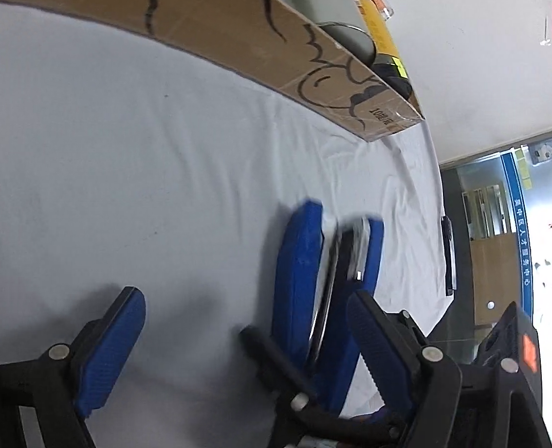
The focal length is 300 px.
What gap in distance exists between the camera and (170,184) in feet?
0.438

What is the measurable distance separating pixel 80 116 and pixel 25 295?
7.8cm

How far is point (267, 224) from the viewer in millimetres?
178

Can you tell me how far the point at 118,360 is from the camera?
0.267 ft

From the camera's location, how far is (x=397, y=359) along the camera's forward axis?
7.2 cm

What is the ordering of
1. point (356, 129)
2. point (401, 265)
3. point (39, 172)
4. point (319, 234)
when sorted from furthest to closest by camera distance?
point (401, 265), point (356, 129), point (319, 234), point (39, 172)

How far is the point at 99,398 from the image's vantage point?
2.50 inches

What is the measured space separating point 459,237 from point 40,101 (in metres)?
2.412

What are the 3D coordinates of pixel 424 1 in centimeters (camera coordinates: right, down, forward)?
(42.3, -58.2, 56.7)

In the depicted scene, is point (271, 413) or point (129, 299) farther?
point (271, 413)

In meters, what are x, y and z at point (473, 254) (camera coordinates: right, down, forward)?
(1.476, 0.243, 1.872)

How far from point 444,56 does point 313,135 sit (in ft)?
3.128

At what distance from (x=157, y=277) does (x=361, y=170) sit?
0.234 metres

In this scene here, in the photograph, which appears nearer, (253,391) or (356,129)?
(253,391)

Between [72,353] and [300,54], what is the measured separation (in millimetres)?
181

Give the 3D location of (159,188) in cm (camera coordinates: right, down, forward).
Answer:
(-5.3, -1.6, 12.9)

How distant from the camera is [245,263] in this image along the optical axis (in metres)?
0.160

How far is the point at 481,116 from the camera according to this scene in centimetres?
128.1

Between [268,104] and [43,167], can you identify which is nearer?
[43,167]

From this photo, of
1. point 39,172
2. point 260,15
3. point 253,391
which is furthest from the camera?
point 253,391

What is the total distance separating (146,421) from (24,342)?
0.201 ft

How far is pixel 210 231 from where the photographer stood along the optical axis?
14.6 centimetres

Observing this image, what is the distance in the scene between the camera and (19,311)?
2.92 inches
